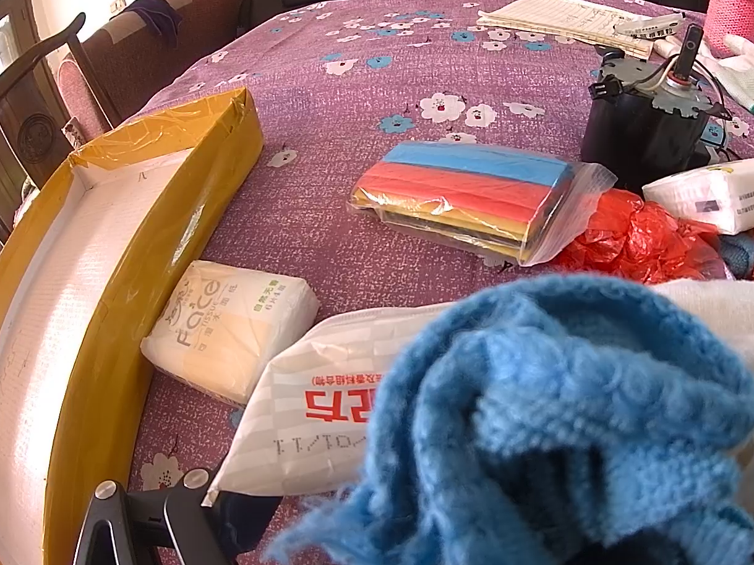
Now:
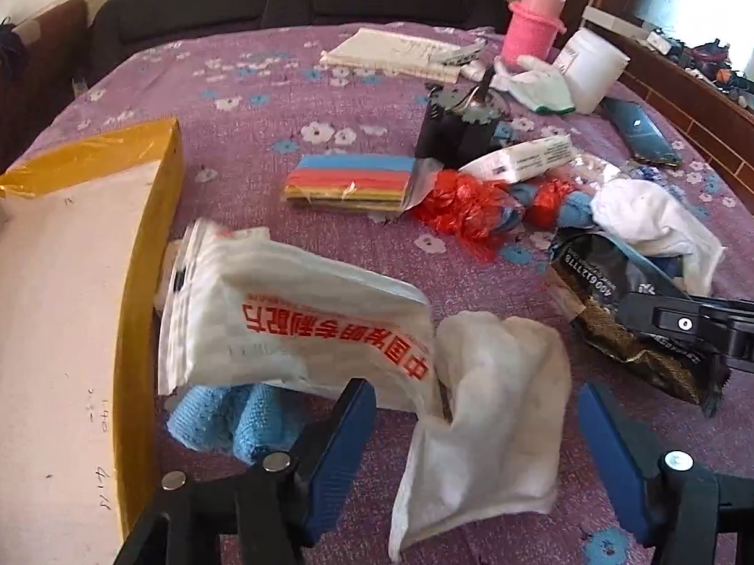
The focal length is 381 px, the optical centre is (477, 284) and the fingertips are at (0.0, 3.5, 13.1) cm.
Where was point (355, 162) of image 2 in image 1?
[468, 162]
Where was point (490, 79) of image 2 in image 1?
[694, 51]
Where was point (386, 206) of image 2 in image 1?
[498, 247]
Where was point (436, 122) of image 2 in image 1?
[610, 103]
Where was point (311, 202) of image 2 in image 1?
[384, 220]
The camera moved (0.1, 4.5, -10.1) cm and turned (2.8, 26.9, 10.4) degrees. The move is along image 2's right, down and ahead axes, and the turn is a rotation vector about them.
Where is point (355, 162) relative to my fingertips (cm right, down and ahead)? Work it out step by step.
Same point in image 1: (468, 162)
Lens distortion: too large to triangulate
Depth ~ 23.3 cm
Right of the camera ~ -8.0 cm
Down from the camera ~ -8.1 cm
From the fingertips = (right, down, depth) - fingertips = (-8.0, -8.1, 23.3) - (0.0, 3.5, 13.1) = (-8.0, -11.6, 10.2) cm
Would the fingertips close on that exact spot? no
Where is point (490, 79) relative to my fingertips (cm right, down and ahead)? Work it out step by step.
Same point in image 1: (694, 51)
Lens distortion: too large to triangulate
Depth ~ 25.9 cm
Right of the camera ~ 1.0 cm
Down from the camera ~ -15.6 cm
From the fingertips = (right, down, depth) - fingertips = (1.0, -15.6, 25.9) - (0.0, 3.5, 13.1) = (1.0, -19.1, 12.8) cm
Would the fingertips close on that exact spot? no
